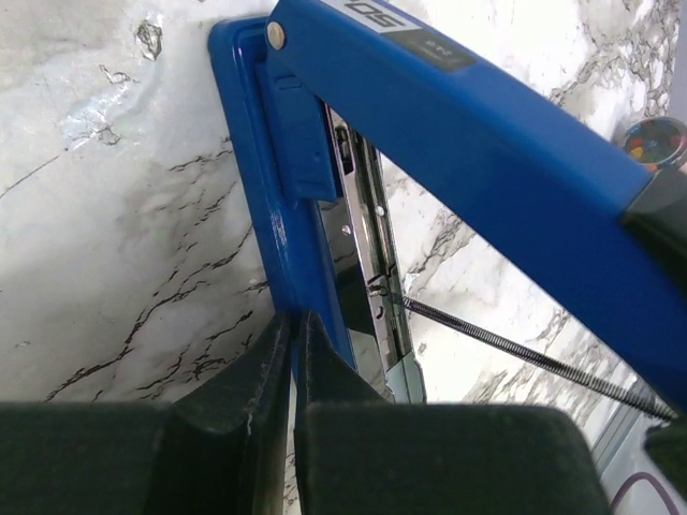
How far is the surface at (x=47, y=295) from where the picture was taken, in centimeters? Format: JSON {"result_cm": 10.2}
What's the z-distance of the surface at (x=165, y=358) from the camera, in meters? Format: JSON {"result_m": 0.127}
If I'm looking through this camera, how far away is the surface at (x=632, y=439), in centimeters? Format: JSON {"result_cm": 58.3}
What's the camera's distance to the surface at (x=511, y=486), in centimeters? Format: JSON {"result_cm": 3.1}
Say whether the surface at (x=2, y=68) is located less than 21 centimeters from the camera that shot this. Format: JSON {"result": true}
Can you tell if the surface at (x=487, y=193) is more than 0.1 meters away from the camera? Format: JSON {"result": false}
